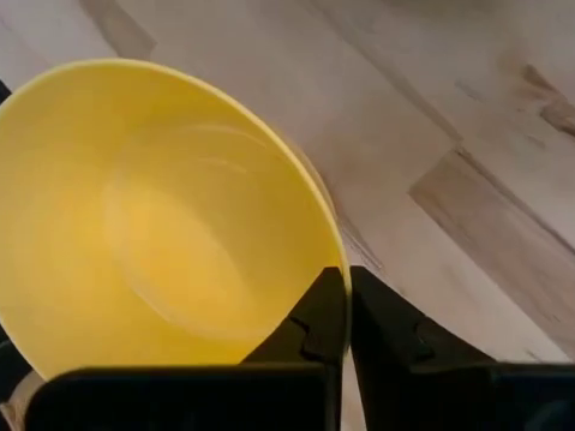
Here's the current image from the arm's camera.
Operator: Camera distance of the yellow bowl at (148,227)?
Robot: Somewhere near 158 mm.
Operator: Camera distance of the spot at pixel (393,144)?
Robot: Somewhere near 220 mm.
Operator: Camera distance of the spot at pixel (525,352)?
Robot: Somewhere near 218 mm.
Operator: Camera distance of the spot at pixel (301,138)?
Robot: Somewhere near 244 mm.
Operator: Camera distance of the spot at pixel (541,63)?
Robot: Somewhere near 178 mm.
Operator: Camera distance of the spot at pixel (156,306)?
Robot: Somewhere near 163 mm.
